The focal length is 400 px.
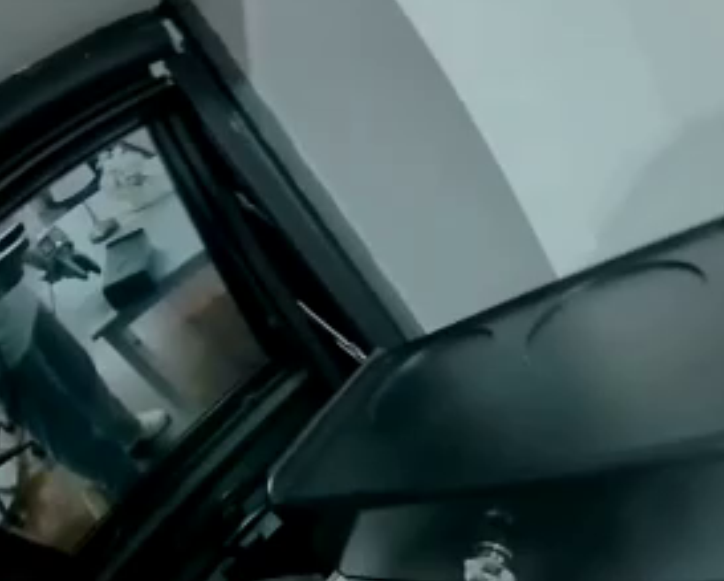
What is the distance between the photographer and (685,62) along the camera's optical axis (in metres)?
0.558

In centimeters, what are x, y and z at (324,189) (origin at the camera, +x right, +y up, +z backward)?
(-5.3, 14.1, -57.5)

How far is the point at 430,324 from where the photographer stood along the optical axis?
57.8 cm

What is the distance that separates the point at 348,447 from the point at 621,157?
1.666 ft

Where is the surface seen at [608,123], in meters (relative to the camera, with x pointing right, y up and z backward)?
(0.306, 0.233, -0.458)

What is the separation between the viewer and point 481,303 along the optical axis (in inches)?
18.44

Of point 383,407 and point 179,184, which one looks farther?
point 179,184

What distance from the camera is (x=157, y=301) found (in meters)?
1.149

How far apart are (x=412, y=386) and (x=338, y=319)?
1.451 feet

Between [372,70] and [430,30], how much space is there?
7.5 cm

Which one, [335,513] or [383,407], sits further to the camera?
[383,407]

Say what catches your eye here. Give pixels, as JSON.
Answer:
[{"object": "box", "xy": [624, 423]}, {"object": "small metal knob", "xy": [491, 569]}]

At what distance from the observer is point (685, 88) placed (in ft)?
1.896

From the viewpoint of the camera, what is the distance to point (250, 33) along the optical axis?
49.7cm

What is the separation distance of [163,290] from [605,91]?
1151 millimetres

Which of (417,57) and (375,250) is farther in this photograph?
(375,250)

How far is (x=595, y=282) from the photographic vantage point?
0.172 metres

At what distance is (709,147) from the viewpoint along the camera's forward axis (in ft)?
1.489
